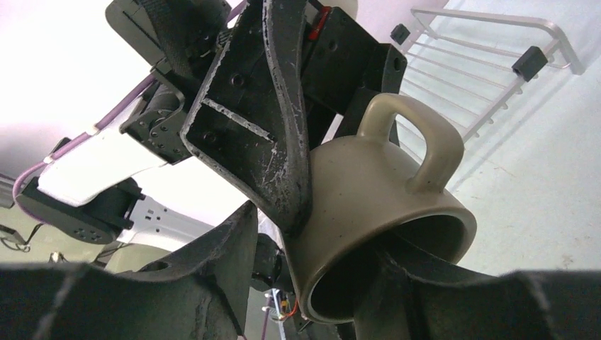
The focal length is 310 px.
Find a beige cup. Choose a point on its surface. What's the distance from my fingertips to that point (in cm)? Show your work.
Where the fingertips would meet: at (299, 204), depth ≈ 14.9 cm
Beige cup: at (380, 194), depth ≈ 9.1 cm
Ahead = object depth - fingertip depth = 9.1 - 14.9 = -5.8 cm
Right of the fingertips ≈ 2.5 cm
Down from the fingertips ≈ -1.0 cm
Straight-line distance = √(ahead² + right² + down²) = √((-5.8)² + 2.5² + (-1.0)²) = 6.4 cm
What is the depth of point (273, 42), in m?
0.119
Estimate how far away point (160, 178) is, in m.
0.769
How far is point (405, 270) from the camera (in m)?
0.067
